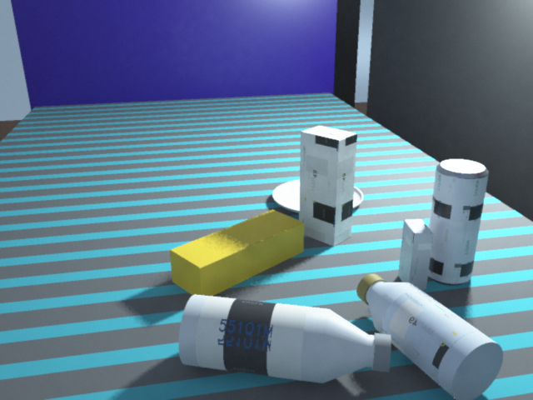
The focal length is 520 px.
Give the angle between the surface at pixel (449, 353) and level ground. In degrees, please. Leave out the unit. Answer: 51
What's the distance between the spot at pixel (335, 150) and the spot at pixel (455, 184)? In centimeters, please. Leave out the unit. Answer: 15
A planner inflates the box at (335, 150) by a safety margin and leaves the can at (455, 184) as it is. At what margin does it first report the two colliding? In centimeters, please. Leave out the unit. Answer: 11
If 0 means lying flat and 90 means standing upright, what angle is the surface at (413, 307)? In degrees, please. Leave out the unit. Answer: 24
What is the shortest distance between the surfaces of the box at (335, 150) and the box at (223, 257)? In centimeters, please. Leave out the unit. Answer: 3
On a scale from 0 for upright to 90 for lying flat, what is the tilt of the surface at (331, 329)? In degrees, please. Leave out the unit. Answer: 55
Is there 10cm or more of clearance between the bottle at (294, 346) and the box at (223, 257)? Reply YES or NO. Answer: NO.
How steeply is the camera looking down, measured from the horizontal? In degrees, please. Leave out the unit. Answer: 23
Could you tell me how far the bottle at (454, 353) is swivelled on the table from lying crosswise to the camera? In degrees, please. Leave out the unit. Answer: 63
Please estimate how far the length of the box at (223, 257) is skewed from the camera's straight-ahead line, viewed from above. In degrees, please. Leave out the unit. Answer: 47
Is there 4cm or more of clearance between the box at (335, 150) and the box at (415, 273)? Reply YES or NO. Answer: YES.
